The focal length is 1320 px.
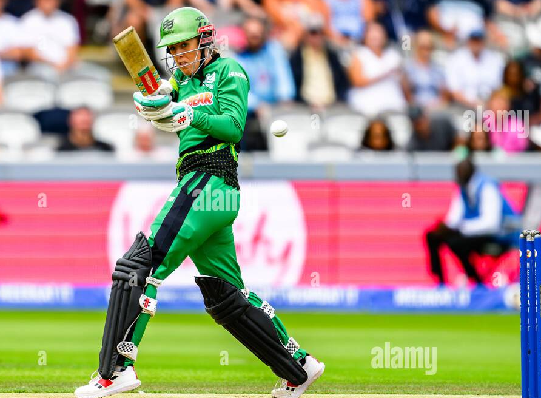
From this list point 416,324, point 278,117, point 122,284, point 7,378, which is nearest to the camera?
point 122,284

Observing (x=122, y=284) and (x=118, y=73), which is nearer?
(x=122, y=284)

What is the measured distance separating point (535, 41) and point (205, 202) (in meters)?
15.2

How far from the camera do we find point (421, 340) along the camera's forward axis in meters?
13.9

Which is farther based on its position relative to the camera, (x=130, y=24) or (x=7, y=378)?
(x=130, y=24)

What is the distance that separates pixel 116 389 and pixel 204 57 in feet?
7.54

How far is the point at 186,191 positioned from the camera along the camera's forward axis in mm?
8622

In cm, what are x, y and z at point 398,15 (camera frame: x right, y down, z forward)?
(214, -306, 2213)

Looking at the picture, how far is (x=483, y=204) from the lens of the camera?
1739 centimetres

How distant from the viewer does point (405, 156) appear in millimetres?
18014

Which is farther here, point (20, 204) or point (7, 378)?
point (20, 204)

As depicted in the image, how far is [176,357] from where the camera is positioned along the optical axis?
40.1 feet

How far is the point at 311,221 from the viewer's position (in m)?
17.4

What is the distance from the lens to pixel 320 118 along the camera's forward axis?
780 inches

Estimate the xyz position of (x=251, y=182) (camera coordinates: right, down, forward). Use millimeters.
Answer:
(-250, -210, 17245)

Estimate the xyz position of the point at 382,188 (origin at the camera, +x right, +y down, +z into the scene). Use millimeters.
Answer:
(1480, -132, 17491)

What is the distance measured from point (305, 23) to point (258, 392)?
12743 millimetres

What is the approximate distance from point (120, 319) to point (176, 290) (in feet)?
28.9

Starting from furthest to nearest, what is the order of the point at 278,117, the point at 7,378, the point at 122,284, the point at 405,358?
1. the point at 278,117
2. the point at 405,358
3. the point at 7,378
4. the point at 122,284

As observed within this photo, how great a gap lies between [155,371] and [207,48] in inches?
129

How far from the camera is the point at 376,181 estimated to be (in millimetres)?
17522

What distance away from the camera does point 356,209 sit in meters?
17.4

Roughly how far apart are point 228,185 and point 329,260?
874 centimetres
